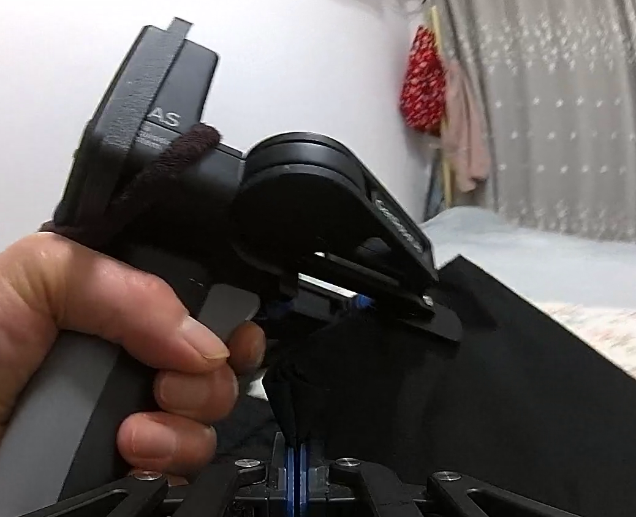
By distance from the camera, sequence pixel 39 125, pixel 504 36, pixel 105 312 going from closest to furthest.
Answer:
pixel 105 312 → pixel 39 125 → pixel 504 36

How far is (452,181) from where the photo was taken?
2196 mm

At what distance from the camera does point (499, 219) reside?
1319mm

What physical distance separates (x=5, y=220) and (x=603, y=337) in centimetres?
112.3

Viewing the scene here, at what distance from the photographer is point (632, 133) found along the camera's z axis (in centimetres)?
162.0

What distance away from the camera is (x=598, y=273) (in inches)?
28.12

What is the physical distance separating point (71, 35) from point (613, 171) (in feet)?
6.77

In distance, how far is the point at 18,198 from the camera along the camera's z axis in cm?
88.4

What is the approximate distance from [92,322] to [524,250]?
37.03 inches

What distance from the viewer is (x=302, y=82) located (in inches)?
64.02

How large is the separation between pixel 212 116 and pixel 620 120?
66.45 inches

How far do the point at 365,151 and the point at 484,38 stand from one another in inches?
35.54

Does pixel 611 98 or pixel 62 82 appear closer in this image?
pixel 62 82

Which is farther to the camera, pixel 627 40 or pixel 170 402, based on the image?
pixel 627 40

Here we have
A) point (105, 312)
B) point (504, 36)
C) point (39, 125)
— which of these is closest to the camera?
point (105, 312)

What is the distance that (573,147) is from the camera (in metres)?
1.83

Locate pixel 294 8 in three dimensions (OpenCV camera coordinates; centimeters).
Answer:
(-8.1, -96.3, 156.1)

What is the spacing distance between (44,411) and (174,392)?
4.5cm

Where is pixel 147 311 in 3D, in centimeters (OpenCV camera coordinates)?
(-5.2, 1.5, 13.3)

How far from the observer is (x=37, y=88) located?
2.921ft

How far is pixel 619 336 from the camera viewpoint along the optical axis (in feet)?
1.40

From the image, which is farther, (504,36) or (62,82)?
(504,36)

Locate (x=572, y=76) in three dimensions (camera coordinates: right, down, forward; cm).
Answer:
(115.6, -88.3, 175.9)
